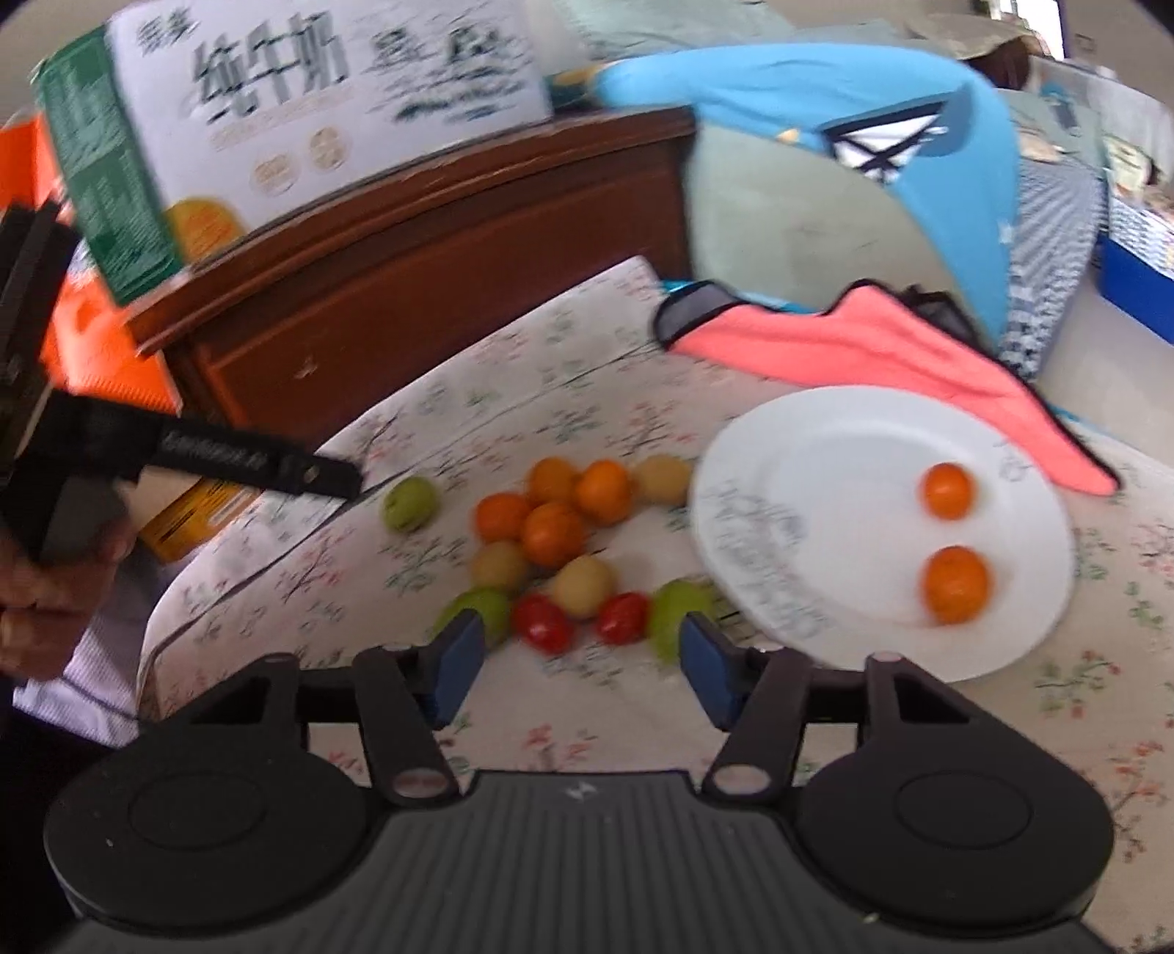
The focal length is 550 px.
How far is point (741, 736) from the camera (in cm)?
6.6
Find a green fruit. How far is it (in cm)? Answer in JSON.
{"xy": [679, 597], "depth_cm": 21.3}
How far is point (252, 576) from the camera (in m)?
0.308
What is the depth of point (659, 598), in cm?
21.8
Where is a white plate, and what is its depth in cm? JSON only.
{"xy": [813, 531], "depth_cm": 24.6}
